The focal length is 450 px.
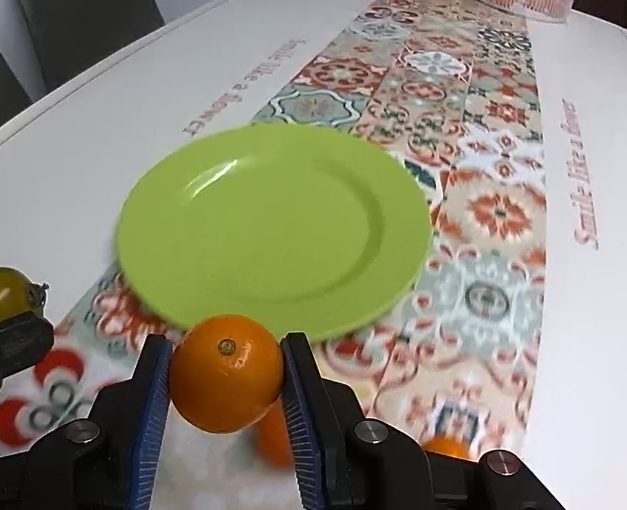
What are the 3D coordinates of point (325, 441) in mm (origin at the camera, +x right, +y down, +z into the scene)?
(3, 35, 80)

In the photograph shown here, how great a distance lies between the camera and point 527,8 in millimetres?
723

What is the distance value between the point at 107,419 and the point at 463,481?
0.230 ft

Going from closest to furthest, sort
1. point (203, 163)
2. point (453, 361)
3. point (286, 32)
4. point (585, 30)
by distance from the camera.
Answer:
point (453, 361), point (203, 163), point (286, 32), point (585, 30)

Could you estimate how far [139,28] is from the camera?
39.57 inches

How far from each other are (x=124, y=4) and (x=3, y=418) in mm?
1095

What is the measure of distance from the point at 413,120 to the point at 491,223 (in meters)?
0.154

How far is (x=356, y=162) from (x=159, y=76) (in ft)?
1.028

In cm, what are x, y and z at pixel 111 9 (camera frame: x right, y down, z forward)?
(-48.4, -61.8, 92.6)

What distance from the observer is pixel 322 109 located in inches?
17.57

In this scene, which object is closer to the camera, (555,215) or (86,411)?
(86,411)

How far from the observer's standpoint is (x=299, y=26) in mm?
632

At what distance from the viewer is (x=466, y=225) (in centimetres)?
33.4

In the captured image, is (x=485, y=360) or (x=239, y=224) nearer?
(x=485, y=360)

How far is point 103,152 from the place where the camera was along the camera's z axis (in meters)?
0.396

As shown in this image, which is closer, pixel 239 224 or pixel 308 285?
pixel 308 285

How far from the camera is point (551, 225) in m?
0.337

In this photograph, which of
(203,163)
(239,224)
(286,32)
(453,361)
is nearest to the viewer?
(453,361)

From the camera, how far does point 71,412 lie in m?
0.221

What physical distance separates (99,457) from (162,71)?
0.552 metres

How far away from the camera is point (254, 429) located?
0.224 m

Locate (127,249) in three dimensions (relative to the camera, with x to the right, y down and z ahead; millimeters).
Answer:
(-122, -3, 282)

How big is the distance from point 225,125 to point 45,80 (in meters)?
0.715
